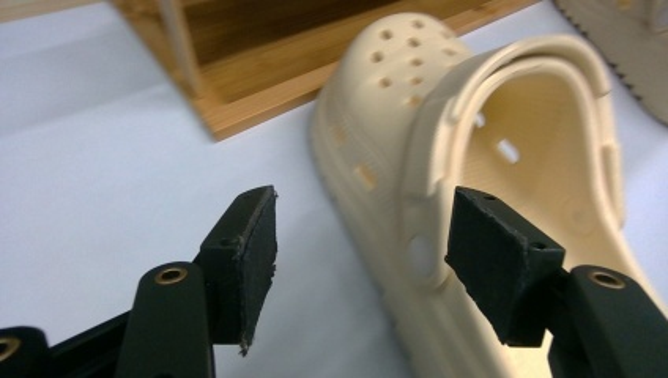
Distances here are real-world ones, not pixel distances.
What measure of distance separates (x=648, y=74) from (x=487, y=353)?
33.0 cm

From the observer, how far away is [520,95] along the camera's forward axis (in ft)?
0.538

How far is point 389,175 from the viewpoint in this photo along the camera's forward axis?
0.508ft

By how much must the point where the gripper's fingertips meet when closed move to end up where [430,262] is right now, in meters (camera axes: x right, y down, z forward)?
(0.026, 0.021, 0.014)

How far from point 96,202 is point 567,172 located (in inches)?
9.83

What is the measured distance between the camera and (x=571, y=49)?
12.9 centimetres

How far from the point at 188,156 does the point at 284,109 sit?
2.93 inches

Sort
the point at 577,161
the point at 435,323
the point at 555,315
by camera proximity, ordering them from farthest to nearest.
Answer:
the point at 577,161 → the point at 435,323 → the point at 555,315

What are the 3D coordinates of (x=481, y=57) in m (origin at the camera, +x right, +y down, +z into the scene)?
(0.056, -0.049, 0.127)

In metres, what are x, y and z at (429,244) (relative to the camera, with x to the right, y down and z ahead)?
(0.036, 0.021, 0.126)

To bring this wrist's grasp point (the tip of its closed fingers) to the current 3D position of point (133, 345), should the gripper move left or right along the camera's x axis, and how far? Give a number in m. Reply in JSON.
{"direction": "left", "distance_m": 0.040}

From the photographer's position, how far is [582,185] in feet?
0.516

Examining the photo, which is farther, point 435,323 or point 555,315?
point 435,323

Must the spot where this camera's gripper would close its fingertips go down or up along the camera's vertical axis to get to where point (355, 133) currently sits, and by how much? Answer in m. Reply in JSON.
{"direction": "up", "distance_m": 0.035}

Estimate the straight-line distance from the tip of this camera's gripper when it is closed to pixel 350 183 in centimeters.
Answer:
6.8

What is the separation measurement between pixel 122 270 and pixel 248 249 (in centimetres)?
13.6

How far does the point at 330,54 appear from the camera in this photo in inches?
11.42

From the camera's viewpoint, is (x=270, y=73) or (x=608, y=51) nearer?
(x=270, y=73)

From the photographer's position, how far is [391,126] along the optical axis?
0.160m

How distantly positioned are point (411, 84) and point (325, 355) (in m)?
0.136

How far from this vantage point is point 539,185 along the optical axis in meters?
0.177

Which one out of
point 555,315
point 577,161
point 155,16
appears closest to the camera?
point 555,315

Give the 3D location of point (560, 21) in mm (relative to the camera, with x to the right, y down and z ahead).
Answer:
(250, -184, 371)

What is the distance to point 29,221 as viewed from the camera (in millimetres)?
184

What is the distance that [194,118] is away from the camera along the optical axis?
9.35 inches

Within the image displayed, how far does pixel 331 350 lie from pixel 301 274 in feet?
0.131

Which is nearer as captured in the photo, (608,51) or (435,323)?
(435,323)
